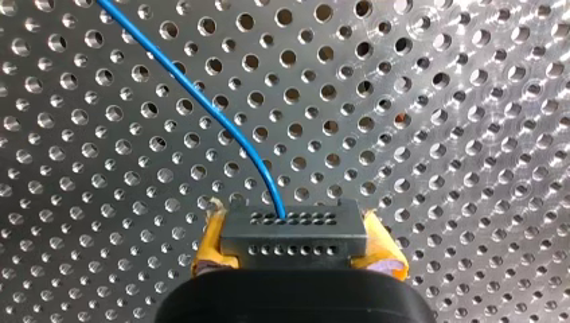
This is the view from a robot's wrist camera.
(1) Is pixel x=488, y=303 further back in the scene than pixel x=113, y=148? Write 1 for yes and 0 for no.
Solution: 1
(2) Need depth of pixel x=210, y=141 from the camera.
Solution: Somewhere near 23.2 cm.
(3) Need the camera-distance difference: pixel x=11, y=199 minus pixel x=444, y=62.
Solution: Pixel x=11, y=199 is 3.4 cm farther back.
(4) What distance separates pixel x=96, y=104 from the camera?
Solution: Its depth is about 22.5 cm.
